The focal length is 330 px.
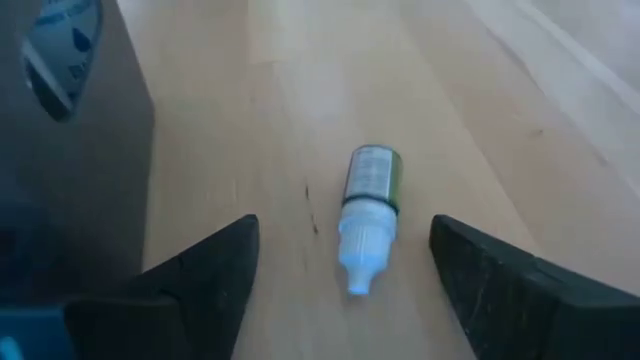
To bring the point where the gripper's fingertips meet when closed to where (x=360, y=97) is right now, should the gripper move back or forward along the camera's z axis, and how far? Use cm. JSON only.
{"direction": "forward", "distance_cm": 4.5}

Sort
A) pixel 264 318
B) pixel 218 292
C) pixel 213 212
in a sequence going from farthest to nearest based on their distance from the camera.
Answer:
pixel 213 212, pixel 264 318, pixel 218 292

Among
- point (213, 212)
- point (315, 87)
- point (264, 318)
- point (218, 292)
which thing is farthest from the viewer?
point (315, 87)

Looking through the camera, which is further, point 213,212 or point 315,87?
point 315,87

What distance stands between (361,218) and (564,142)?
10.3cm

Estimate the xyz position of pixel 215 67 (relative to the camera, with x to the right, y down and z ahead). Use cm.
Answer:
(-5.5, -6.0, 17.0)

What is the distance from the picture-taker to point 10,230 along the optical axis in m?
0.05

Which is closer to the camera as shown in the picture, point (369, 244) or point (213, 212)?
point (369, 244)

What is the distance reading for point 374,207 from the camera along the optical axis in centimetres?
9.8

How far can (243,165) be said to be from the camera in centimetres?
12.9

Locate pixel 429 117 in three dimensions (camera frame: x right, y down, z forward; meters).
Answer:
(0.050, -0.028, 0.145)

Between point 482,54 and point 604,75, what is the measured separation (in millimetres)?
61

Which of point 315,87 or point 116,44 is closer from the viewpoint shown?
point 116,44

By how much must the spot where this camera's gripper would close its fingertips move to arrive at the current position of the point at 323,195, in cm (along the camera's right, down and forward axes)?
(-0.9, -1.3, 1.1)

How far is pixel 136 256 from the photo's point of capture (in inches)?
3.97

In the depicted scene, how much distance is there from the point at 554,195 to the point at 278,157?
0.11 meters

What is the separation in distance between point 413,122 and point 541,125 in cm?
5.7

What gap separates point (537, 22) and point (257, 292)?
0.23 meters

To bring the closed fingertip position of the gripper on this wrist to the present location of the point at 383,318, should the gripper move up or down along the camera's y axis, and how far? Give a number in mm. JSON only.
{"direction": "down", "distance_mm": 22}

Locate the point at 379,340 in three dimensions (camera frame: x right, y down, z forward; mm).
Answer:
(17, 45, 90)

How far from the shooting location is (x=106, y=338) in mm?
40

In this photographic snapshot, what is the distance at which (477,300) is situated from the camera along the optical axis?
0.08m

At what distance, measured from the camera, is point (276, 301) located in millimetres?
96

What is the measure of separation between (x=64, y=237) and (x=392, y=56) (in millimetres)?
164

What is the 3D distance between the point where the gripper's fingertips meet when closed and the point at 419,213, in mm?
27

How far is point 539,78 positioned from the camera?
0.16 metres

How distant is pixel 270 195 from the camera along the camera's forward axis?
0.394 ft
